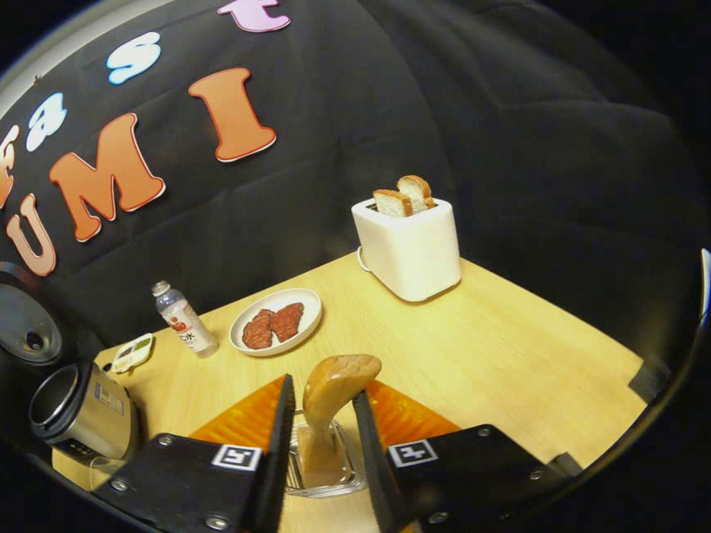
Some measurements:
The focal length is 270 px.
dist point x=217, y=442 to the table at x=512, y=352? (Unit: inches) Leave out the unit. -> 13.2
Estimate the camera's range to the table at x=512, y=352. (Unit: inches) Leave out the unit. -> 11.0
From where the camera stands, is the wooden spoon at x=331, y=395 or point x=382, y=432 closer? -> point x=382, y=432
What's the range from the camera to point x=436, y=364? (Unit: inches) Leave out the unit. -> 12.4
